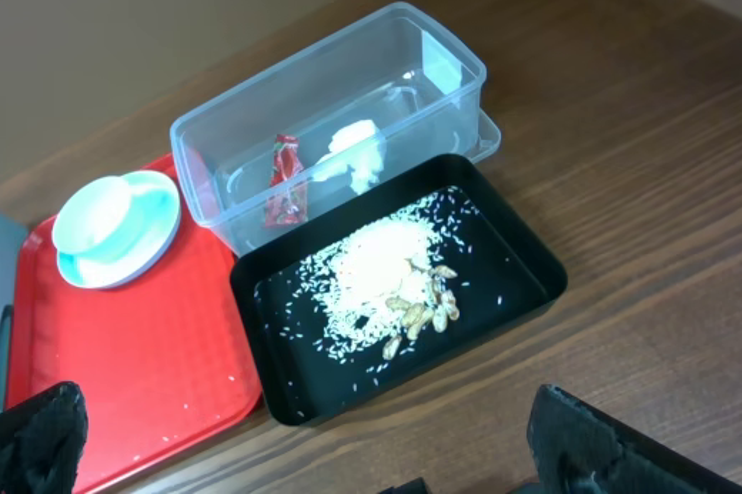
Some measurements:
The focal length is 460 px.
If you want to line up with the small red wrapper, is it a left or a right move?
left
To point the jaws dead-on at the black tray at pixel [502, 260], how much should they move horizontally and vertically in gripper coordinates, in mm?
right 179 mm; down 127 mm
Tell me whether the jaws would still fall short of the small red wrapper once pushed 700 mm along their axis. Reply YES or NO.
NO
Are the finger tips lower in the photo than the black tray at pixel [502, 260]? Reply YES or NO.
YES
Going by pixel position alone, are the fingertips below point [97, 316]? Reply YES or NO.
YES
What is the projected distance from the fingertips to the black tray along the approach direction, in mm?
307 mm
